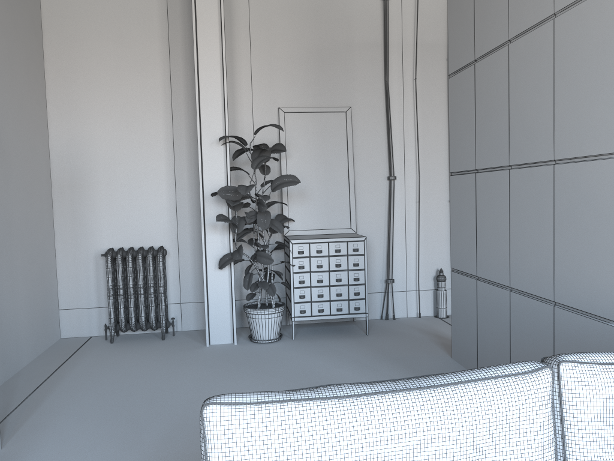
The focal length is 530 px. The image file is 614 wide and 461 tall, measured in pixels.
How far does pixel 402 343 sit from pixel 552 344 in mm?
2162

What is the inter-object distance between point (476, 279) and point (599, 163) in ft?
5.32

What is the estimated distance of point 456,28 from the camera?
4.31m

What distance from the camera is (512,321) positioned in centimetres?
358

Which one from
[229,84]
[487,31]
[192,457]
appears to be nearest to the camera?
[192,457]

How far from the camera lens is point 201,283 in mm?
5918

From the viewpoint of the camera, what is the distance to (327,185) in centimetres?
593

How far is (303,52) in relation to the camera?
591 centimetres

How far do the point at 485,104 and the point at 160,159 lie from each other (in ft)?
11.4

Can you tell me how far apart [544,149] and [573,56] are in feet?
1.78

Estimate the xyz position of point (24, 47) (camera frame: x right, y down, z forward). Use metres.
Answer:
(-2.69, -1.74, 5.06)

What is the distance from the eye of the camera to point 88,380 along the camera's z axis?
4.36 m

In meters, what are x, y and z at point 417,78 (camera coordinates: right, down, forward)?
(1.27, -1.74, 6.09)

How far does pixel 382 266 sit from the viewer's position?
617 cm

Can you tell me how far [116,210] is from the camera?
18.9 feet

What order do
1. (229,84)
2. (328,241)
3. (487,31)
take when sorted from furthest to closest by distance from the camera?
1. (229,84)
2. (328,241)
3. (487,31)

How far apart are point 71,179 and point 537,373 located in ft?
17.4

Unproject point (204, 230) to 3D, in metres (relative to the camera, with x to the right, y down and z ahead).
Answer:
(-1.00, 0.00, 5.20)

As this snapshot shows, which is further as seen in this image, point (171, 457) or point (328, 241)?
point (328, 241)

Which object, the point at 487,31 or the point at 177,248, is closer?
the point at 487,31

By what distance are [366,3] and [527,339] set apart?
420cm

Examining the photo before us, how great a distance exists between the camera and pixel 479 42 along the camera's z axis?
3.92m

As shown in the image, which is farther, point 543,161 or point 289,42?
point 289,42
